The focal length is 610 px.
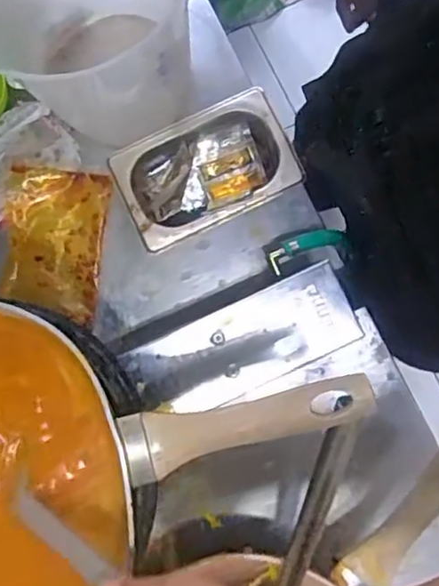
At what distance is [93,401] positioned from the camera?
1.787 feet

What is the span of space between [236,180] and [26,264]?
258mm

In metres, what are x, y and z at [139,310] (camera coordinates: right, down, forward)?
(-0.088, 0.016, 0.691)

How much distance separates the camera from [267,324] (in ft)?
2.02

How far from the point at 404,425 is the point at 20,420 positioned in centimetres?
40.2

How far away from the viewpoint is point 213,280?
2.270ft

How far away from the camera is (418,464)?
68.7 centimetres

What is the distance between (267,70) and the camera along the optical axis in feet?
4.92

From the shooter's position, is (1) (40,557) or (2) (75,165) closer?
(1) (40,557)

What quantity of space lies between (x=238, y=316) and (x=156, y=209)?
0.445 ft

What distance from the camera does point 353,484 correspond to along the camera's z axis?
695mm

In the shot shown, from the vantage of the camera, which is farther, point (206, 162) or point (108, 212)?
point (108, 212)

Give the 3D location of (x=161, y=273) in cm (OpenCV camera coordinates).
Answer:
(-6.6, -2.5, 69.4)

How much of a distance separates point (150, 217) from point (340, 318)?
0.21m

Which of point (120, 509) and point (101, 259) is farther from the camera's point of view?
point (101, 259)

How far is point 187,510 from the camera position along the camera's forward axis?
693 millimetres

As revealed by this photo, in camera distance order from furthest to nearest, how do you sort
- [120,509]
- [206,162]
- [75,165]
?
[75,165], [206,162], [120,509]

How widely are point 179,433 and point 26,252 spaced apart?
305 millimetres

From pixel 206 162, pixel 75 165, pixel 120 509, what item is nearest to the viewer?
pixel 120 509

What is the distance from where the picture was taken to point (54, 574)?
0.56m

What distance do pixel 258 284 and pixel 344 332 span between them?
0.372 feet

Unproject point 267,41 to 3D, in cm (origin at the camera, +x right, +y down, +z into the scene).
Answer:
(12.2, -63.9, 146.5)

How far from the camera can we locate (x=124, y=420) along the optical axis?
0.50 m
